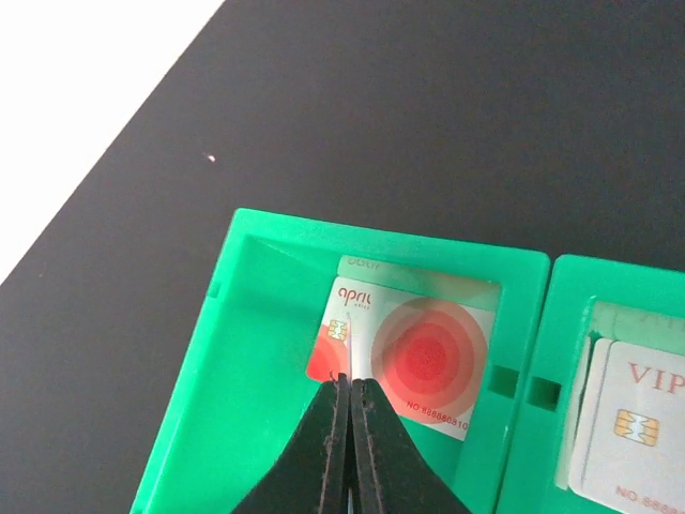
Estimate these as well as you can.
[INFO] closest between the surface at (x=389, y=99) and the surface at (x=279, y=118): surface at (x=389, y=99)
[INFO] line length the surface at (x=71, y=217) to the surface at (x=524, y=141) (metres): 0.427
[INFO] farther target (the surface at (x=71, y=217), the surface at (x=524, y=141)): surface at (x=71, y=217)
